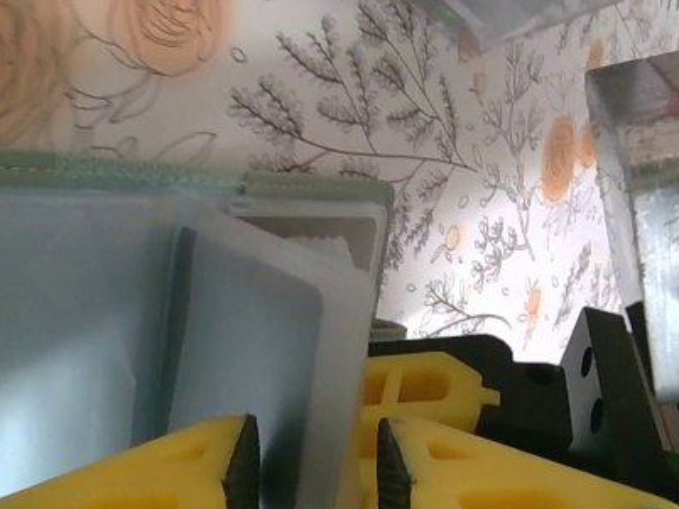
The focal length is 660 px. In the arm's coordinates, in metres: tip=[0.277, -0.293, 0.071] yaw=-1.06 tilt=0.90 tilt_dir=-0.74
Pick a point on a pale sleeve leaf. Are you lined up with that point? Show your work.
Pale sleeve leaf: pixel (267, 357)
Going straight down, the gripper lands at: (319, 446)
Error right in the picture ≈ 0.004 m
Error up in the picture ≈ 0.008 m
Picture right, in the arm's axes = (cos(yaw), sin(yaw)) = (cos(-1.06), sin(-1.06)) = (0.489, -0.872)
Picture up, in the arm's axes = (-sin(yaw), cos(yaw)) = (0.872, 0.489)
Move = error right · picture right + error up · picture up = 0.004 · (0.489, -0.872) + 0.008 · (0.872, 0.489) = (0.009, 0.000) m
Goal = tip + move = (0.277, -0.293) + (0.009, 0.000) = (0.286, -0.293) m
Distance to move = √(0.009² + 0.000²) = 0.009 m
Lined up (within 0.02 m)? 0.009 < 0.02, so yes
